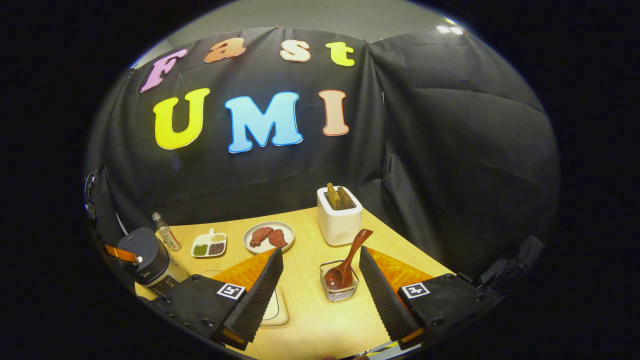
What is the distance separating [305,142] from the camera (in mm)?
752

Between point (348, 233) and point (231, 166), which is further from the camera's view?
point (231, 166)

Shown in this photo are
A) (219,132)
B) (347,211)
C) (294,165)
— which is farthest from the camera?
(294,165)

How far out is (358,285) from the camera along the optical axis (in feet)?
1.132

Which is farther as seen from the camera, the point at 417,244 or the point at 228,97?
the point at 417,244

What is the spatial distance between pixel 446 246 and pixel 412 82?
1.071 meters

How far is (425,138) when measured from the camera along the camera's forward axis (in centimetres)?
67.7

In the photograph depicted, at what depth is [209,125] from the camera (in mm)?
523

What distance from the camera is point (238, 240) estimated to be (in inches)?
20.63

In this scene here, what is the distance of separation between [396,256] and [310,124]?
29.09 inches

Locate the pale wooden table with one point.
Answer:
(320,325)

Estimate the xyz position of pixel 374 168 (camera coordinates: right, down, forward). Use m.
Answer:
(0.330, -0.110, 0.949)

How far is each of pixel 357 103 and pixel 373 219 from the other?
73.2 centimetres

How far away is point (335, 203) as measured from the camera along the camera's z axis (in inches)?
18.57

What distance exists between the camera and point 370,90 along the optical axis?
81.1 cm

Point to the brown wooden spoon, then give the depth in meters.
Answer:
[345, 266], 0.313 meters

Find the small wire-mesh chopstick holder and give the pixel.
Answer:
(340,293)

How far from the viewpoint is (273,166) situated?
2.345 feet

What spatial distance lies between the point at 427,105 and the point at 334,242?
0.848 meters

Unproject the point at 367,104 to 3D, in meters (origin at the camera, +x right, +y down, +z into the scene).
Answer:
(0.275, -0.545, 0.824)
